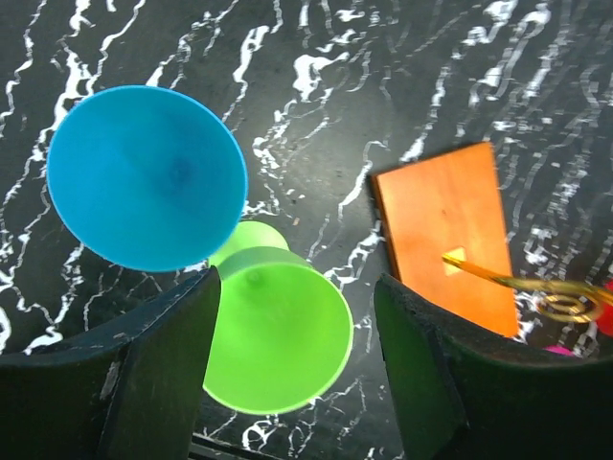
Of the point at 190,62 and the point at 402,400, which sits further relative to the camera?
the point at 190,62

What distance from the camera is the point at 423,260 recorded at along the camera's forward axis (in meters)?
0.36

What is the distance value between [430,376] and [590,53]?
458 millimetres

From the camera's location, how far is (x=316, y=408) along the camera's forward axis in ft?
1.27

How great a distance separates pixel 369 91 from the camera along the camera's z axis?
0.34 metres

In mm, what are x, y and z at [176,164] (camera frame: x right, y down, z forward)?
(-83, -46, 253)

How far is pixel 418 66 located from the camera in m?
0.35

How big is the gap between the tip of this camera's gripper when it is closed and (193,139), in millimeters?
113

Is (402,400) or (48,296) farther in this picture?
(48,296)

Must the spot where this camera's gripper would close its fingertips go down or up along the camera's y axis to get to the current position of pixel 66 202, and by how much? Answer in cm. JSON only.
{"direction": "up", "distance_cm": 3.2}

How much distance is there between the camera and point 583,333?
17.51 inches

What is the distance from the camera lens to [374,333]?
0.39m

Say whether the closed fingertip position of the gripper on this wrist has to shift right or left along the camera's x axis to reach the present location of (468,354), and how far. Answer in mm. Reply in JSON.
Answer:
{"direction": "right", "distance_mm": 33}

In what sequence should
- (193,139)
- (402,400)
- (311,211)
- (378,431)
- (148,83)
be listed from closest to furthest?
(402,400)
(193,139)
(148,83)
(311,211)
(378,431)

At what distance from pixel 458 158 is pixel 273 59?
0.625 ft

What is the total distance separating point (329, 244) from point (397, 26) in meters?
0.21

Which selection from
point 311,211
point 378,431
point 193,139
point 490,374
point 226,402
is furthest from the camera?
point 378,431

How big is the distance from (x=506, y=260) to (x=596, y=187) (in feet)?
0.48

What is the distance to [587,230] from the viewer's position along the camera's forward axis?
16.54 inches

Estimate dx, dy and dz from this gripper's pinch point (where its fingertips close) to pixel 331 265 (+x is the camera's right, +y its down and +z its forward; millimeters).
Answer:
(33, 13, 214)

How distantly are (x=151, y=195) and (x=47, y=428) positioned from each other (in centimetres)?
20.1

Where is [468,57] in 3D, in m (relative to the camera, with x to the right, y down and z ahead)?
(0.163, -0.168, 0.356)

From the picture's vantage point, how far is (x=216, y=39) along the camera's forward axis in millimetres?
308

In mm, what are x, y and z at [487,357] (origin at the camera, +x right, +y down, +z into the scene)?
(33, 22, 65)

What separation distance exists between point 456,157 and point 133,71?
29.1cm

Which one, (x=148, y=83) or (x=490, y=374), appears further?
(x=148, y=83)

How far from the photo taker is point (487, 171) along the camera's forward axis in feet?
1.17
